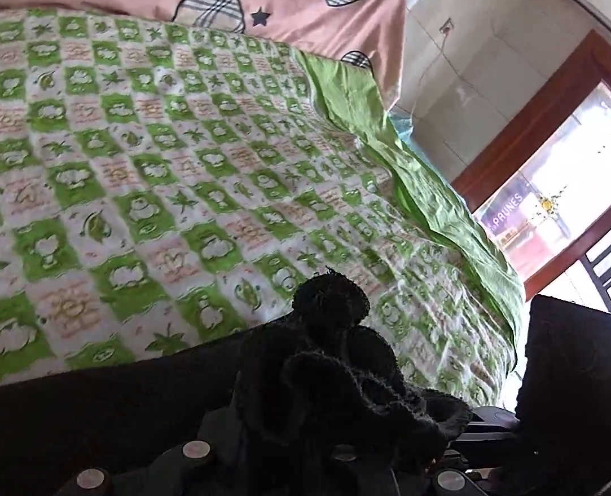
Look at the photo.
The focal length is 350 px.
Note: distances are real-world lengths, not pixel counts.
### how far apart the spot at (177, 111) and the spot at (83, 132)
Roughly is fine.
5 inches.

### Tell me by how much the spot at (285, 269) is farther from the camera than the spot at (286, 353). Roughly is fine.
8 inches.

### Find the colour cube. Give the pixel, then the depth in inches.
The camera can't see the colour cube from here.

### As seen in the photo, which lies farther from the camera: the spot at (180, 72) or the bed seen at (111, 169)?
The spot at (180, 72).

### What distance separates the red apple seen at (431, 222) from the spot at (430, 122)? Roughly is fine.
I'd need a view that shows the red apple, and this one doesn't.

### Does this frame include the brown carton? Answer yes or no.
No.

